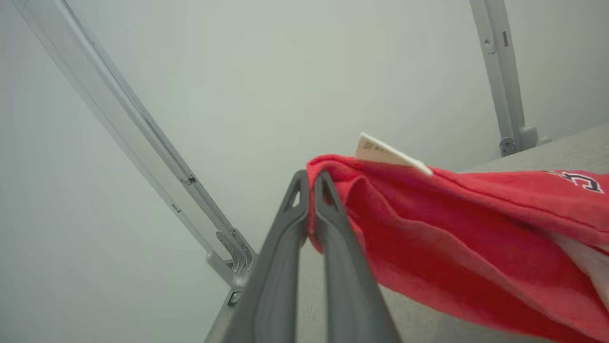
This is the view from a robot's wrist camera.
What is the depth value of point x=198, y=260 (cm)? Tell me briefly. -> Measured from the camera, point x=198, y=260 is 78.2 centimeters away.
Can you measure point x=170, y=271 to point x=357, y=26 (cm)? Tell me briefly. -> Going straight from point x=170, y=271 to point x=357, y=26 covers 85.5 centimeters.
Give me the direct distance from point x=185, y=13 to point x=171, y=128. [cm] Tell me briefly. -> The real-world distance between point x=185, y=13 and point x=171, y=128 is approximately 36.3 centimeters.
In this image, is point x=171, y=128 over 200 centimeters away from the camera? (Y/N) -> N
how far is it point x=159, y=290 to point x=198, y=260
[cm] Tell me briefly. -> The direct distance between point x=159, y=290 and point x=198, y=260 works out to 15.6 centimeters.
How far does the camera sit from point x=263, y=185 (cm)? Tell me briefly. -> Point x=263, y=185 is at a depth of 84.1 centimeters.
